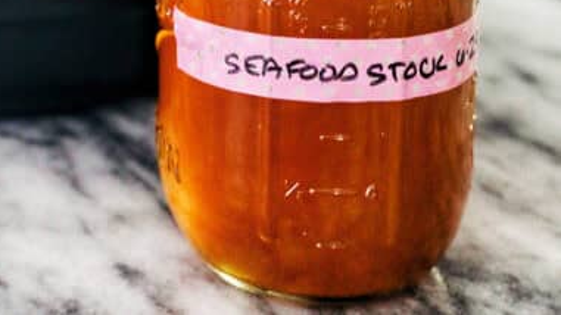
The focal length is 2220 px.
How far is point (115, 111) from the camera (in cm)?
68.7
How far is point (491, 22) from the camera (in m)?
0.768
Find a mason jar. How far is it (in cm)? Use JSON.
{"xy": [317, 6], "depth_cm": 55.1}
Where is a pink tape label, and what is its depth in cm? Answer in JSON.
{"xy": [326, 64], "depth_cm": 55.1}
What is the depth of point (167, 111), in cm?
59.8
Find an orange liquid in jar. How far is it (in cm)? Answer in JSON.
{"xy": [314, 152], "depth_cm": 56.0}
